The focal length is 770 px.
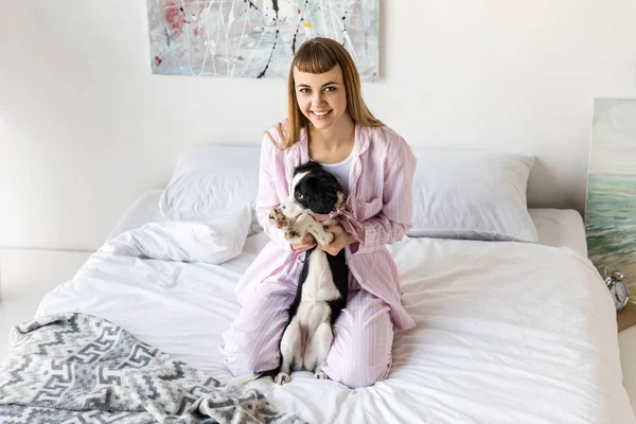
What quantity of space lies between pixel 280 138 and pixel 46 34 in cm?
147

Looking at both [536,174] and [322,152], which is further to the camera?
[536,174]

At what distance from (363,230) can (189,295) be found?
616mm

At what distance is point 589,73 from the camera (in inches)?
102

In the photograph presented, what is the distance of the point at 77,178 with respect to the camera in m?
3.10

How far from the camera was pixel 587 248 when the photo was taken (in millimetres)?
2701

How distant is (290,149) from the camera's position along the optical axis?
187 cm

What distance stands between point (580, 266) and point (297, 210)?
0.98m

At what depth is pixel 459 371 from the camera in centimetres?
173

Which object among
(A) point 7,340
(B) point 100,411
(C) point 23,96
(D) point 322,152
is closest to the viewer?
(B) point 100,411

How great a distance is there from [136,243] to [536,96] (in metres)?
1.44

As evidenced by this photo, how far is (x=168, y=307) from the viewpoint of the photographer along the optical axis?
2102 mm

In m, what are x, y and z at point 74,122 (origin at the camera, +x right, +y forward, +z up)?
(-0.96, 3.02, 0.35)

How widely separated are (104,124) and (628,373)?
2064 millimetres

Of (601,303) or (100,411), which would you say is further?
(601,303)

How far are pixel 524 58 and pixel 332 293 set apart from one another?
1263 mm

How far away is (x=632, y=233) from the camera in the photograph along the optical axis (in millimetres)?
2648

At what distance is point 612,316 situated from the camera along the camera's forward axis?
2107 millimetres

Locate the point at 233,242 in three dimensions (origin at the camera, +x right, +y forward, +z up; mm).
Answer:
(-264, 2406, -95)

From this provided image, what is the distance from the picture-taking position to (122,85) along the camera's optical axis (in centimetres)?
294

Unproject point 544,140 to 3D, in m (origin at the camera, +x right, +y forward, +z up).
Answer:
(0.79, 2.70, 0.25)

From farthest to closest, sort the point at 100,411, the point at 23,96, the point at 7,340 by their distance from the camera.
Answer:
the point at 23,96 → the point at 7,340 → the point at 100,411

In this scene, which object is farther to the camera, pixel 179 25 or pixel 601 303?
pixel 179 25
